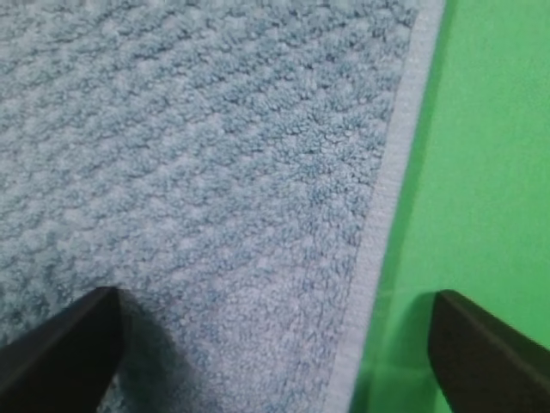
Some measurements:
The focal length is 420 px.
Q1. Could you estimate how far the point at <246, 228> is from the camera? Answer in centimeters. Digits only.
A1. 12.1

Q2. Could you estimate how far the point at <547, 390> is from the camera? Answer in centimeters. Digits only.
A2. 7.2

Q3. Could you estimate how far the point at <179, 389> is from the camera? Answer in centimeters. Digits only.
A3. 12.3

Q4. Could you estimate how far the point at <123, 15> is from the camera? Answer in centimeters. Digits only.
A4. 12.1

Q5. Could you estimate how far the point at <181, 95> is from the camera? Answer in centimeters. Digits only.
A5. 12.1

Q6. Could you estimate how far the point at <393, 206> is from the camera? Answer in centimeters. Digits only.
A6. 12.0

